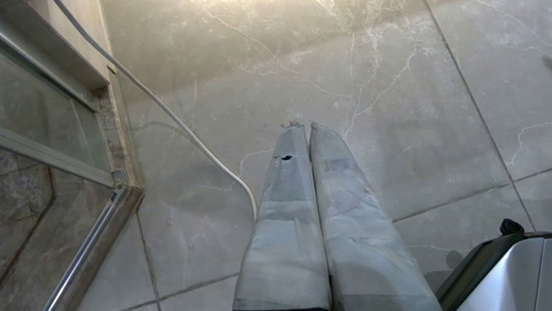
(1) Quick one: depth of the surface at (274, 3)? Answer in a sentence.
Solution: It's about 69.3 cm away.
(2) Which is closest to the camera between the surface at (54, 258) and the surface at (158, 17)? Answer in a sentence.
Solution: Pretty sure it's the surface at (54, 258).
(3) The surface at (158, 17) and the surface at (542, 121): distance? Tell me briefly.
Solution: About 66.9 cm, straight-line.
(4) Quick one: depth of the surface at (542, 121)? Answer in a sentence.
Solution: I'd say 63.3 cm.
